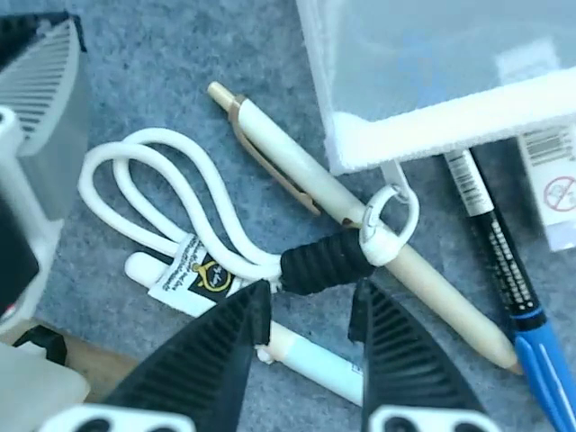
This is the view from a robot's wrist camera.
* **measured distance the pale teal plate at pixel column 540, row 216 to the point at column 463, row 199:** Pale teal plate not found.
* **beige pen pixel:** column 297, row 175
